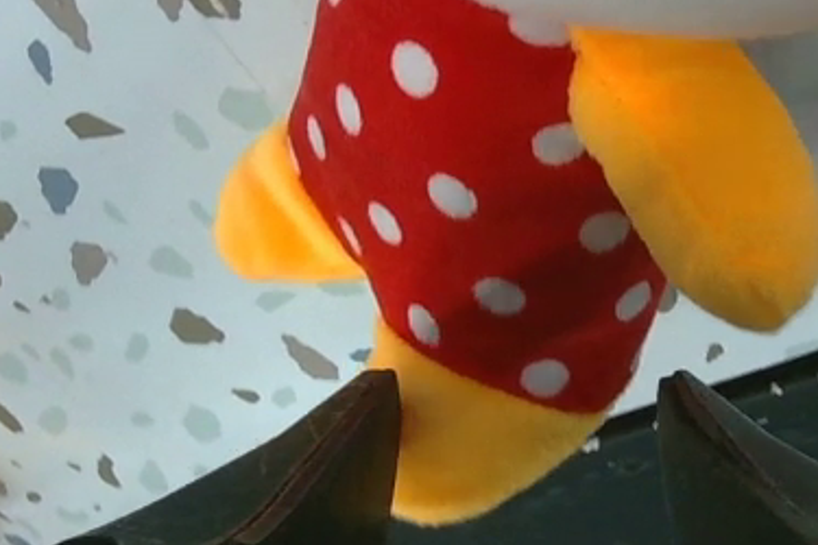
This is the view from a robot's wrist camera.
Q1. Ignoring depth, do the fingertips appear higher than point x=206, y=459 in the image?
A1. yes

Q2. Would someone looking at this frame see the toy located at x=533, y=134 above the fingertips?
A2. yes

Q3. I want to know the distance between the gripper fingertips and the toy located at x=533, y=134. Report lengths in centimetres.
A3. 5cm

